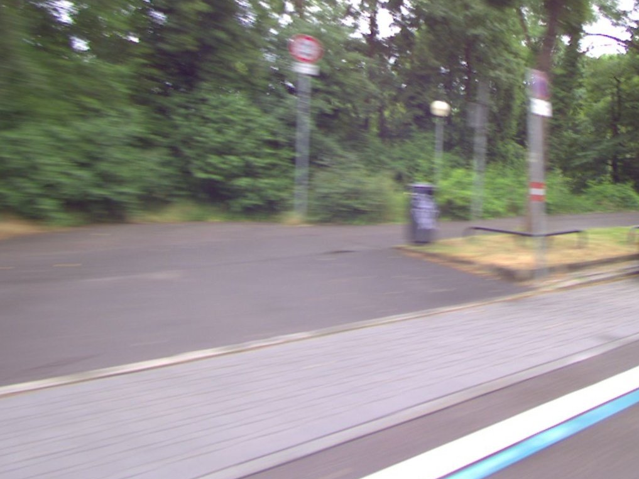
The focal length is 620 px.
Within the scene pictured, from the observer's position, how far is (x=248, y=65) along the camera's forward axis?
19125 millimetres

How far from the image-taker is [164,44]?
54.5ft

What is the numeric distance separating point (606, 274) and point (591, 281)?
1.71ft

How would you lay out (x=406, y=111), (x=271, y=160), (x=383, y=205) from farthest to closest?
(x=406, y=111)
(x=271, y=160)
(x=383, y=205)

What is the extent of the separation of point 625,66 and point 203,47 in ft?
66.4

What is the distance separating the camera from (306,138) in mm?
20674

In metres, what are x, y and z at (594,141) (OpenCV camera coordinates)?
(13.53, -4.62, 29.57)

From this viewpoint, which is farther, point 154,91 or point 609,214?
point 154,91

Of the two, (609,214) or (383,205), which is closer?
(383,205)

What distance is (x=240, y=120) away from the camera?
18665mm

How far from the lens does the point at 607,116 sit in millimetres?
32232

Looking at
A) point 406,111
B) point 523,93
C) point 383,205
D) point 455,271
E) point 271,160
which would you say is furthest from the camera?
point 523,93

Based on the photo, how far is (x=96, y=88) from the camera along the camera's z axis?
620 inches

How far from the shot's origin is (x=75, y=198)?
545 inches

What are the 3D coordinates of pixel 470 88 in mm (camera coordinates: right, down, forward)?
(7769, -7448, 31067)

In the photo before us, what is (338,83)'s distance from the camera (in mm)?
22279

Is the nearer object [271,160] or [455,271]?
[455,271]

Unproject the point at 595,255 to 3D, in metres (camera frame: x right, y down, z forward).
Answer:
(4.58, 0.26, 10.11)

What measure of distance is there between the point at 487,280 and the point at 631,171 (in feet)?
81.2

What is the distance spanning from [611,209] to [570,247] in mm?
12315

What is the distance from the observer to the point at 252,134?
1856 centimetres

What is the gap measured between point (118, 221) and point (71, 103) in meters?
2.96

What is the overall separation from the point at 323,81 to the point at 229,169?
582cm
